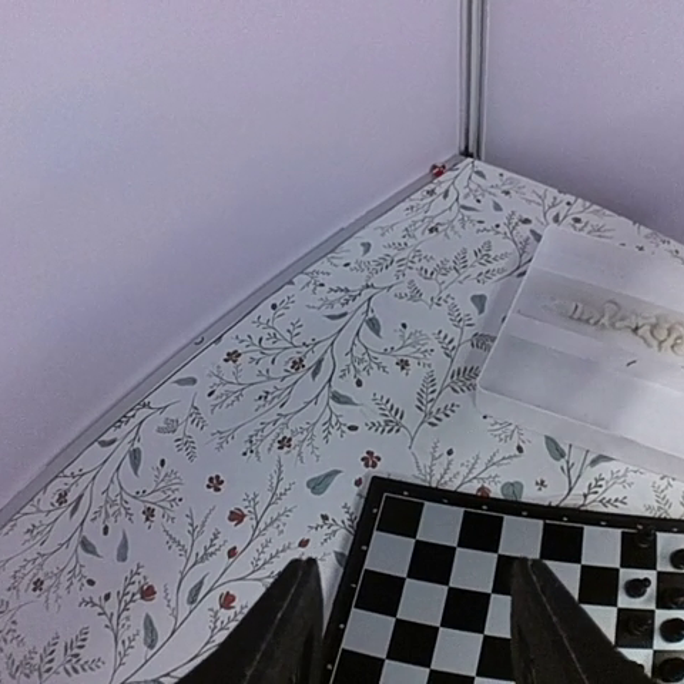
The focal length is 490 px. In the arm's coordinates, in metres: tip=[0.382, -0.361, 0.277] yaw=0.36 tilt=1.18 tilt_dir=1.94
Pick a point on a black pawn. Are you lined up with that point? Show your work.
Black pawn: pixel (636, 587)
Where the gripper would land, going straight down: (425, 660)
Gap right in the picture: about 0.158 m
Gap up in the picture: about 0.040 m
Picture right, in the arm's axes = (cos(yaw), sin(yaw)) = (cos(0.36), sin(0.36)) = (0.936, 0.352)
Picture up, in the arm's axes = (-sin(yaw), cos(yaw)) = (-0.352, 0.936)
Move = gap right * picture right + gap up * picture up = 0.158 * (0.936, 0.352) + 0.040 * (-0.352, 0.936) = (0.134, 0.093) m
Goal = tip + move = (0.382, -0.361) + (0.134, 0.093) = (0.516, -0.268) m
Length of the move = sqrt(0.134^2 + 0.093^2) = 0.163 m
Lined up (within 0.02 m)? 0.163 >= 0.02, so no
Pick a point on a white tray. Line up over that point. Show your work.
White tray: pixel (584, 384)
Where the gripper would land, going straight down: (425, 660)
Gap right in the picture: about 0.158 m
Gap up in the picture: about 0.243 m
Picture right, in the arm's axes = (cos(yaw), sin(yaw)) = (cos(0.36), sin(0.36)) = (0.936, 0.352)
Picture up, in the arm's axes = (-sin(yaw), cos(yaw)) = (-0.352, 0.936)
Move = gap right * picture right + gap up * picture up = 0.158 * (0.936, 0.352) + 0.243 * (-0.352, 0.936) = (0.062, 0.283) m
Goal = tip + move = (0.382, -0.361) + (0.062, 0.283) = (0.444, -0.078) m
Length of the move = sqrt(0.062^2 + 0.283^2) = 0.290 m
Lined up before moving (within 0.02 m)? 0.290 >= 0.02, so no
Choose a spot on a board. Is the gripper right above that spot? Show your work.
Board: pixel (421, 616)
Where the gripper would land, going straight down: (425, 660)
Gap right in the picture: about -0.003 m
Gap up in the picture: about 0.033 m
Picture right, in the arm's axes = (cos(yaw), sin(yaw)) = (cos(0.36), sin(0.36)) = (0.936, 0.352)
Picture up, in the arm's axes = (-sin(yaw), cos(yaw)) = (-0.352, 0.936)
Move = gap right * picture right + gap up * picture up = -0.003 * (0.936, 0.352) + 0.033 * (-0.352, 0.936) = (-0.014, 0.030) m
Goal = tip + move = (0.382, -0.361) + (-0.014, 0.030) = (0.368, -0.331) m
Length of the move = sqrt((-0.014)^2 + 0.030^2) = 0.033 m
Lined up (within 0.02 m)? 0.033 >= 0.02, so no
